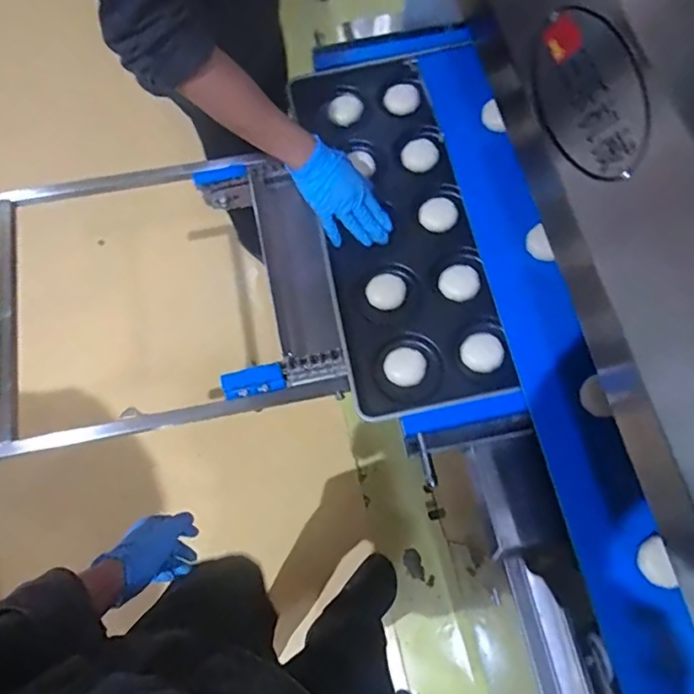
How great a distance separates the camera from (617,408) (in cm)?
62.8

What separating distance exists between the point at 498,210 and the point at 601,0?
0.27m

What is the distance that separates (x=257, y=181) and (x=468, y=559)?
0.97m

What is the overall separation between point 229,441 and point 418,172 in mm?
826

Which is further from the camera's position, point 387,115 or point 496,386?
point 387,115

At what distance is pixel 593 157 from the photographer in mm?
483

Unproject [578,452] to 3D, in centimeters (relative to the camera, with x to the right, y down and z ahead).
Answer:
(29.0, 13.2, 65.8)

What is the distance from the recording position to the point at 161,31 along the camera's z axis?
0.56m

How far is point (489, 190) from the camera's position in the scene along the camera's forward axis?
0.76 metres

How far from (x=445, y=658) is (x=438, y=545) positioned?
0.973 feet

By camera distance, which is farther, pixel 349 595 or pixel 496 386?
pixel 349 595

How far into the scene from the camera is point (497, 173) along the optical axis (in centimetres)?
76.1

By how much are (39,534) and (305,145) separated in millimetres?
1182

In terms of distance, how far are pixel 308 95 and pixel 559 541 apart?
778mm

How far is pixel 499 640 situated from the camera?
48.83 inches

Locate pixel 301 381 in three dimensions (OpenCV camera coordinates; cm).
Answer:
(-6.7, 5.1, 78.3)

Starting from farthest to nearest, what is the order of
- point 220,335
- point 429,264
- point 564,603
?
point 220,335 → point 429,264 → point 564,603

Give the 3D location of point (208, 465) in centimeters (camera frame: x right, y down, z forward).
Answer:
(-35.0, 29.9, 132.8)

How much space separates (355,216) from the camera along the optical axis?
0.77m

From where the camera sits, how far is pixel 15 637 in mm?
396

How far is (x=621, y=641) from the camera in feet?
1.96

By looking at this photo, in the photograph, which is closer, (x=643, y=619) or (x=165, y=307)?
(x=643, y=619)

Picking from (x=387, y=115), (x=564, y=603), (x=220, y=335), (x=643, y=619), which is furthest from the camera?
(x=220, y=335)
